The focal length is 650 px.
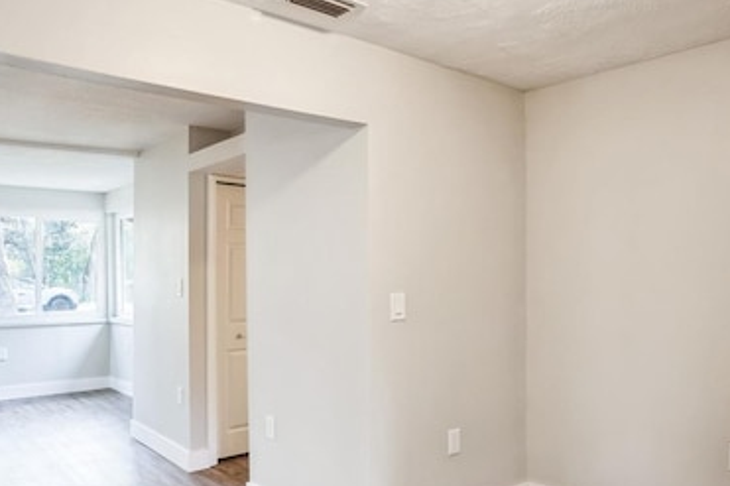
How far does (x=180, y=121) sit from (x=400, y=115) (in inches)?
79.9

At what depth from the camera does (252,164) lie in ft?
12.6

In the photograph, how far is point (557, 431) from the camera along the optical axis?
3481mm

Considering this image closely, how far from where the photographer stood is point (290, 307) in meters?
3.50

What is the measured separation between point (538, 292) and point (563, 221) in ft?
1.43

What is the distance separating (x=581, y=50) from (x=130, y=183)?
5.69m

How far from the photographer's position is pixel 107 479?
14.6ft

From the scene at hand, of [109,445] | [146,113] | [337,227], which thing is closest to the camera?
[337,227]

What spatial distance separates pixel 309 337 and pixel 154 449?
2491 mm

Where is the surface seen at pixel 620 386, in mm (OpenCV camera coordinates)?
(1320, 741, 3184)

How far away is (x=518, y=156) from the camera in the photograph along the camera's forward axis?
12.1 feet

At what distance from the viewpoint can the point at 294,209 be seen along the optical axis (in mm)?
3480

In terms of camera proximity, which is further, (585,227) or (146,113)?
(146,113)

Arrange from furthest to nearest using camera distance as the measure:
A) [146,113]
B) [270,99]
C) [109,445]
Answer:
[109,445] → [146,113] → [270,99]

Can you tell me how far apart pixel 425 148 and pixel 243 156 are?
152 centimetres

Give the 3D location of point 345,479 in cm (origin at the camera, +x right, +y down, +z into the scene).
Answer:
(-9, 114, 310)

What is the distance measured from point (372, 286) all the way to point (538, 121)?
1.46 m

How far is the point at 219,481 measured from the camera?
434cm

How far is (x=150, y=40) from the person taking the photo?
2412 mm

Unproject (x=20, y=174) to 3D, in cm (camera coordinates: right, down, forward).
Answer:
(-337, -67, 686)

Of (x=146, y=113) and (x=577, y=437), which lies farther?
(x=146, y=113)

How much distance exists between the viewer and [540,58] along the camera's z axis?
3.13 meters

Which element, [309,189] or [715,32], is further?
[309,189]
